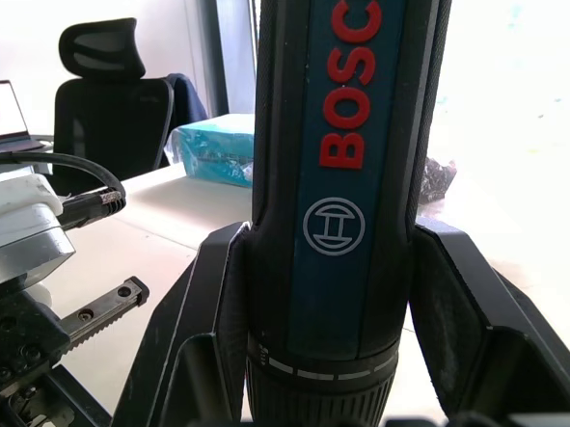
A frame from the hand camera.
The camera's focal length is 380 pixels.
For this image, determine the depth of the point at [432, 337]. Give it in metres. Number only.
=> 0.07
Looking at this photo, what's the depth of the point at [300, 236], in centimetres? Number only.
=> 7
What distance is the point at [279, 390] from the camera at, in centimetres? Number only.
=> 8
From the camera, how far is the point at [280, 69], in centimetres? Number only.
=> 7
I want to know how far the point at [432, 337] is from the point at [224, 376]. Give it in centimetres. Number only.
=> 4
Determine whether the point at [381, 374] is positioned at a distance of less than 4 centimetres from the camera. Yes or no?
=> no
